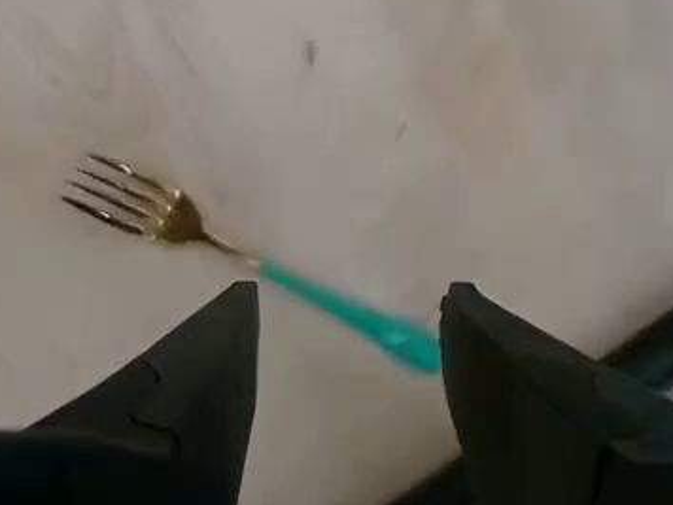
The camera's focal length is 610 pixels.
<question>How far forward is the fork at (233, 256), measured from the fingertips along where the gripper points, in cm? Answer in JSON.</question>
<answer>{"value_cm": 12.0}</answer>
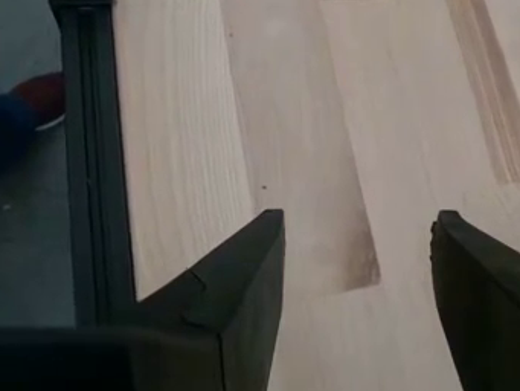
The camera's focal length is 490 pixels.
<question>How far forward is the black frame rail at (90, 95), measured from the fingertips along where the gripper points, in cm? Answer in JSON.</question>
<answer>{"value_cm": 9.3}</answer>
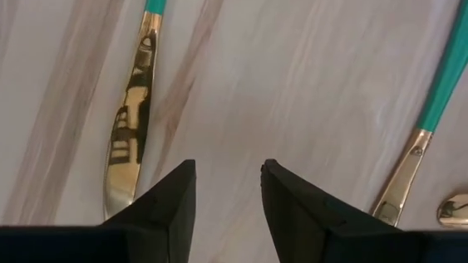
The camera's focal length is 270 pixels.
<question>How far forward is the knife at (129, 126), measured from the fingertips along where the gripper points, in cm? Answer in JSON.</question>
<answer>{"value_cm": 3.9}</answer>
